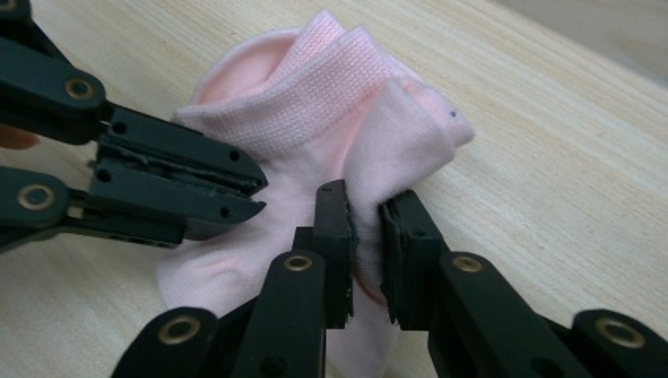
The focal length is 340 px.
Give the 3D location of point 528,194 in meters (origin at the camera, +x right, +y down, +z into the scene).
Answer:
(0.069, 0.002, 0.121)

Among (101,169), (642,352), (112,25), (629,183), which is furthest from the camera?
(112,25)

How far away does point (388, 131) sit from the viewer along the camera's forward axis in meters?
0.08

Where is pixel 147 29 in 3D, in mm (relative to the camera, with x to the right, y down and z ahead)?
(-79, -68, 144)

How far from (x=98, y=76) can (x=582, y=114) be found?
191 millimetres

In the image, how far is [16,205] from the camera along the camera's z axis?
62 mm

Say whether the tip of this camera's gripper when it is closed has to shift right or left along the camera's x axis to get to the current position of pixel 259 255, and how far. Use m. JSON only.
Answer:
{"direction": "left", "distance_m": 0.029}

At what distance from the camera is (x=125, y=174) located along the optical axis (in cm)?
7.3

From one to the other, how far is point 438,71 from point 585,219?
0.247 feet

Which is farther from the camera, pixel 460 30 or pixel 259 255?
pixel 460 30

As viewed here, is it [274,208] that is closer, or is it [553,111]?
[274,208]

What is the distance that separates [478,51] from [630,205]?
0.08 metres

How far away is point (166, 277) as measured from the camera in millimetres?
89

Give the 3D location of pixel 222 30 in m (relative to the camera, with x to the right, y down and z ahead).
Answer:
(-0.046, -0.066, 0.143)

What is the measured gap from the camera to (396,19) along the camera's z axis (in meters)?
0.14

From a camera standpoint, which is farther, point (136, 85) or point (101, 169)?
point (136, 85)

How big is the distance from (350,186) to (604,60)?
0.12 meters

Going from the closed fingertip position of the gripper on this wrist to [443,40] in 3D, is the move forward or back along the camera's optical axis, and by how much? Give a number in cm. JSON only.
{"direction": "forward", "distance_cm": 2.7}

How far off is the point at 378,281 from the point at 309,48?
0.07m

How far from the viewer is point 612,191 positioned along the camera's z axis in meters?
0.12

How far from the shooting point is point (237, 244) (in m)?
0.09

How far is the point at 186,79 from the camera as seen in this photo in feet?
0.45

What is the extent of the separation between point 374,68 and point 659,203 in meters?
0.12

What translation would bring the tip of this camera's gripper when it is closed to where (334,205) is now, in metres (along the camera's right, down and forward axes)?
(-0.009, -0.003, -0.032)

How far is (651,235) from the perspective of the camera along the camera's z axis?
11.6 centimetres

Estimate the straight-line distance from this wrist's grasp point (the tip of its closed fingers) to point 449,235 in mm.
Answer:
33

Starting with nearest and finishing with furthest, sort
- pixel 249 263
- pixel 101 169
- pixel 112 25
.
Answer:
pixel 101 169 → pixel 249 263 → pixel 112 25
